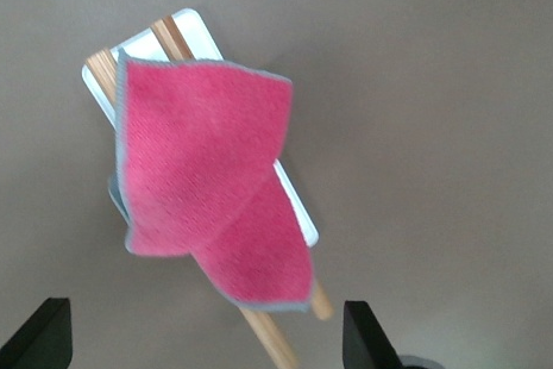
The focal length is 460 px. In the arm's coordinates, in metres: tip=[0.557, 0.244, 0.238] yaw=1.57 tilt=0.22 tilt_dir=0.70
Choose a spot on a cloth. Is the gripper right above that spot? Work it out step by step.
Cloth: pixel (205, 179)
Going straight down, the gripper lands at: (194, 202)
Offset right in the image: about 0.007 m
Offset up in the image: about 0.012 m
Image right, in the arm's axes = (cos(yaw), sin(yaw)) = (cos(1.57), sin(1.57)) = (0.001, 1.000)
Image up, in the arm's axes = (-sin(yaw), cos(yaw)) = (-1.000, 0.001)
Move = offset right * image right + offset up * image up = 0.007 * (0.001, 1.000) + 0.012 * (-1.000, 0.001) = (-0.012, 0.007) m
Target = tip + move = (0.557, 0.244) + (-0.012, 0.007) = (0.545, 0.251) m
Distance to move = sqrt((-0.012)^2 + 0.007^2) = 0.014 m
Lined up (within 0.02 m)? 0.014 < 0.02, so yes
